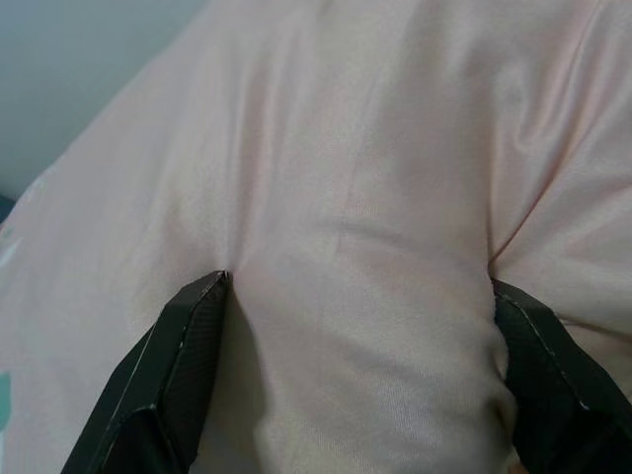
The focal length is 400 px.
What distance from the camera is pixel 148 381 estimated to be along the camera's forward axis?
7.0 cm

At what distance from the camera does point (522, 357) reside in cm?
8.2

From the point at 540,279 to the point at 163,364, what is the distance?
3.22 inches

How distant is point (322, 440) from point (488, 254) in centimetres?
5.7

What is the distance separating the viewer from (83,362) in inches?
4.61

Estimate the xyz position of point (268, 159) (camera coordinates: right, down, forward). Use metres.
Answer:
(-0.013, -0.020, 0.113)

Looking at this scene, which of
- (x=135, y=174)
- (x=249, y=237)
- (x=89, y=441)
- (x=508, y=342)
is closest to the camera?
(x=89, y=441)

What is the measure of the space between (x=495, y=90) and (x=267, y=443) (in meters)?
0.099

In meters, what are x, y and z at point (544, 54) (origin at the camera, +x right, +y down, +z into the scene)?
(0.056, -0.043, 0.098)

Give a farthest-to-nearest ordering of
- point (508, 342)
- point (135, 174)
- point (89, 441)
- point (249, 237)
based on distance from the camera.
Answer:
point (135, 174) > point (249, 237) > point (508, 342) > point (89, 441)

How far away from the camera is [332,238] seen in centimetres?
9.0

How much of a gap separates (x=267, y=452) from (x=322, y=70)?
0.317 ft

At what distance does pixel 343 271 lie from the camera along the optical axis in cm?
8.6

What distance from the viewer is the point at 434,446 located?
70 millimetres

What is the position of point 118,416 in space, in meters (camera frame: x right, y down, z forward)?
(-0.032, 0.030, 0.065)

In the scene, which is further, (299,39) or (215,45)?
(215,45)

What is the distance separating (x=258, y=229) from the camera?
109 millimetres

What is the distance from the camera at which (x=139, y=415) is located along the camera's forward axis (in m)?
0.067

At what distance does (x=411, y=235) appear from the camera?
88mm

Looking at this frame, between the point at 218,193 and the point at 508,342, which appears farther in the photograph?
the point at 218,193

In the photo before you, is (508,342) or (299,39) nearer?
(508,342)

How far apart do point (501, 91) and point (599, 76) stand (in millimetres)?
21

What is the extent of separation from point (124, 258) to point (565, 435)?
0.116 m
